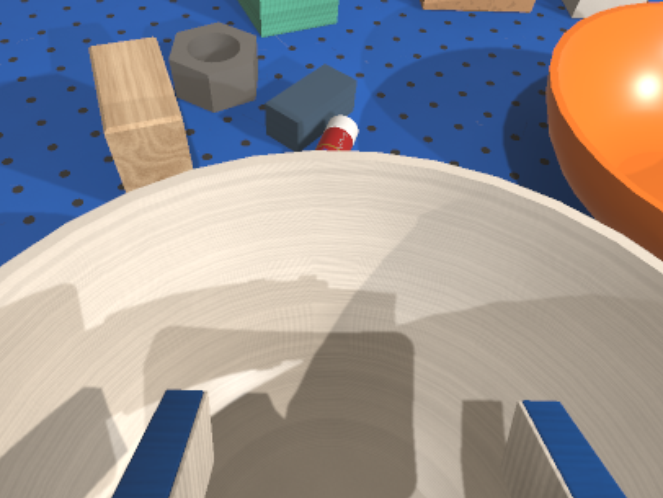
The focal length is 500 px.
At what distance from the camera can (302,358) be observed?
14.7cm

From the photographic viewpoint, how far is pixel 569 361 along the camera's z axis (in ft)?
0.41

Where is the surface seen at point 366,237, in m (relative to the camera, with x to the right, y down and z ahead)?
(0.009, -0.003, 0.134)

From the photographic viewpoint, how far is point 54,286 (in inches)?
4.00

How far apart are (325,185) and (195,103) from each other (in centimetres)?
14.6

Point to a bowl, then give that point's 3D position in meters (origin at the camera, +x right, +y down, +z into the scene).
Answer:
(322, 430), at (-0.003, 0.054, 0.146)

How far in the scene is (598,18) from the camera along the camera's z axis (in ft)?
0.71

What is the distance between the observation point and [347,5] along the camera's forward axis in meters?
0.31

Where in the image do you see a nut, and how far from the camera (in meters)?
(214,79), 0.227 meters

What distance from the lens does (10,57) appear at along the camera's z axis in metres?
0.26

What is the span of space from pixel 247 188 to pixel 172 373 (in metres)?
0.06

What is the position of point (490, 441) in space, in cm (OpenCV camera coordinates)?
(4.4, 5.4, 13.8)

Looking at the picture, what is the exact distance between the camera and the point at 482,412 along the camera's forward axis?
140 mm

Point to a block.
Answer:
(139, 111)

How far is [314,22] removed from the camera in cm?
28.9
